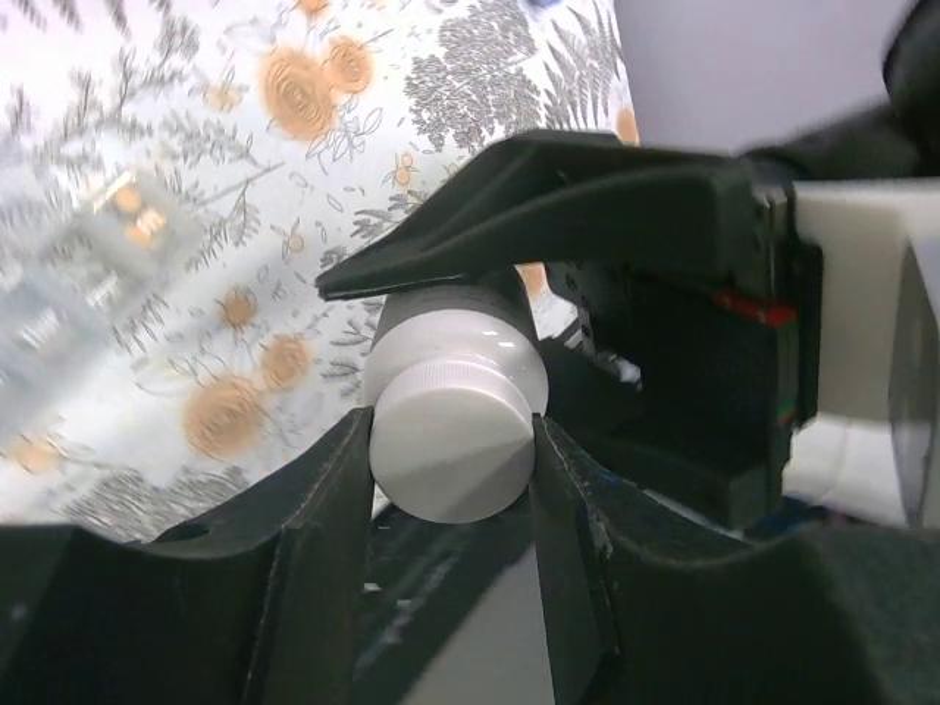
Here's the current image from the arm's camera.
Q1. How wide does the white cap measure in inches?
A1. 1.4 in

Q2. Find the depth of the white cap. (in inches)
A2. 5.1 in

